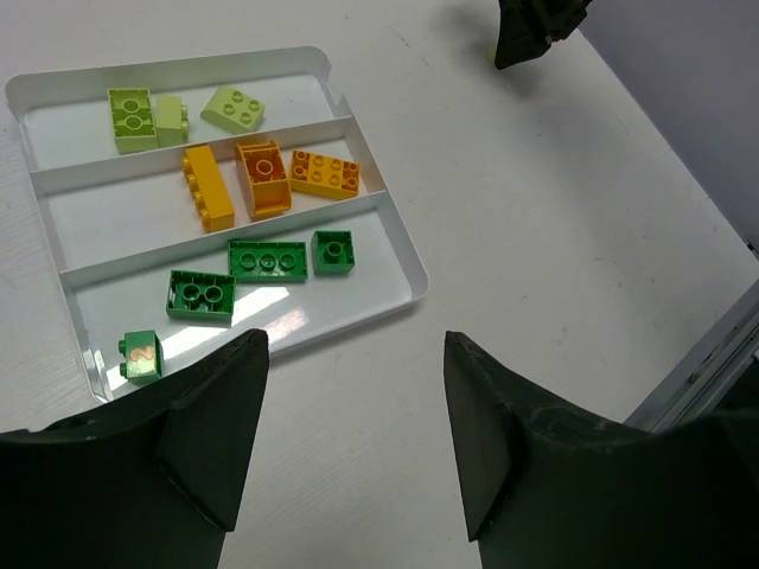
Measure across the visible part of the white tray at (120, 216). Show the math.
Actual span ~ 26.9 cm
Opposite edges: (48, 242), (368, 150)
Apparent span = sqrt((368 - 48)**2 + (242 - 150)**2) = 333 px
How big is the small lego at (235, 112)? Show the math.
Actual span ~ 4.6 cm
Opposite edges: (211, 99), (258, 125)
Apparent span = sqrt((258 - 211)**2 + (125 - 99)**2) = 54 px
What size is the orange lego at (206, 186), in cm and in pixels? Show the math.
Actual span ~ 7.0 cm
Opposite edges: (192, 147), (222, 229)
Apparent span = sqrt((222 - 192)**2 + (229 - 147)**2) = 87 px
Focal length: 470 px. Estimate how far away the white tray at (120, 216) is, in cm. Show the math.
Depth = focal length * actual span / apparent span = 470 * 26.9 / 333 = 38.0 cm
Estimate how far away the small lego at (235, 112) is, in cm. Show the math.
Depth = focal length * actual span / apparent span = 470 * 4.6 / 54 = 40.0 cm
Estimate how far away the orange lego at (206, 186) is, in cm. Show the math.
Depth = focal length * actual span / apparent span = 470 * 7.0 / 87 = 37.8 cm
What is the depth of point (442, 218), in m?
0.47
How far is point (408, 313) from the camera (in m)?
0.42
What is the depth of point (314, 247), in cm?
39.0
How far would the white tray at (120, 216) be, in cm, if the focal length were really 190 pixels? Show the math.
Depth = focal length * actual span / apparent span = 190 * 26.9 / 333 = 15.3 cm
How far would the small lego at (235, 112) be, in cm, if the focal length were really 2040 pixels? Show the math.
Depth = focal length * actual span / apparent span = 2040 * 4.6 / 54 = 173.8 cm
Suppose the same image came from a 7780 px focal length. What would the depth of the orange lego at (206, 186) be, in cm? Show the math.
Depth = focal length * actual span / apparent span = 7780 * 7.0 / 87 = 626.0 cm
